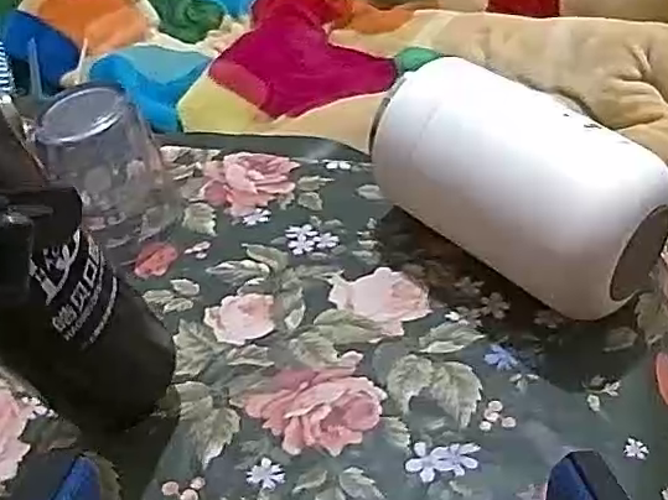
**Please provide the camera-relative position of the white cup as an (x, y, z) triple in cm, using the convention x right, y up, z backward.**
(8.9, 3.7, -31.4)

